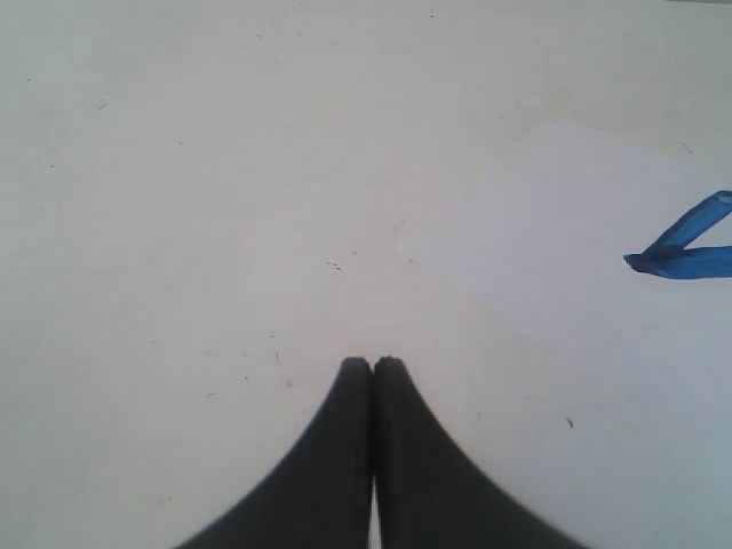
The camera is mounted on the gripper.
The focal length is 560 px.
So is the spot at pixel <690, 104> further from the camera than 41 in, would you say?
No.
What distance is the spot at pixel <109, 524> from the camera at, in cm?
Approximately 20.9 cm.
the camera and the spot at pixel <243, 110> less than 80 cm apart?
Yes.
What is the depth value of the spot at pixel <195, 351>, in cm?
Approximately 26.8 cm.
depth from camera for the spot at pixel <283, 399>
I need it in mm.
Approximately 250 mm.
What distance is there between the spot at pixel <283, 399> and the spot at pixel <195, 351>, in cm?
Approximately 5.1 cm.
